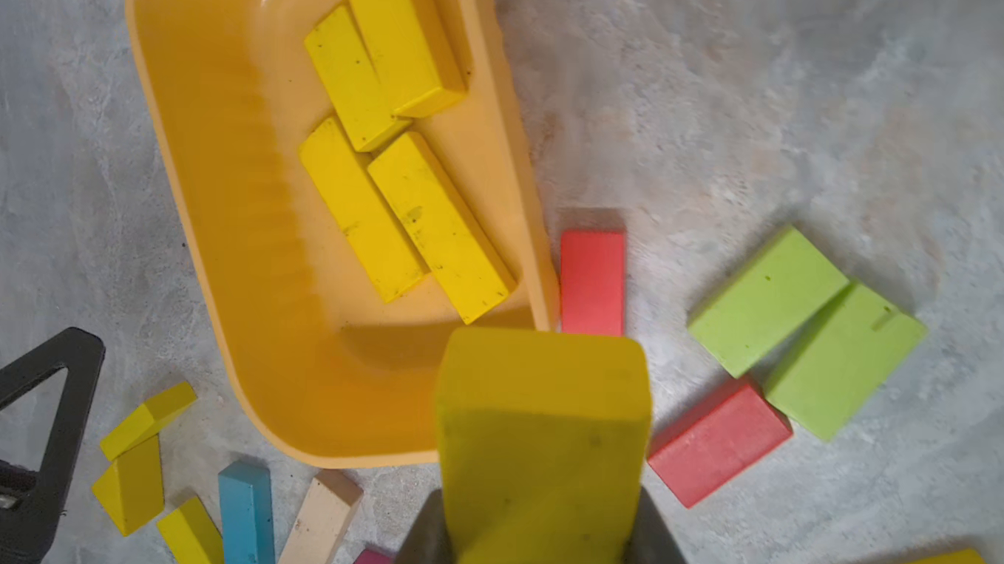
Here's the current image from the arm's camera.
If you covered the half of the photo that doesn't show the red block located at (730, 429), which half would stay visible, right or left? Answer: Right
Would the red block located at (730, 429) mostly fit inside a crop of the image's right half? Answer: Yes
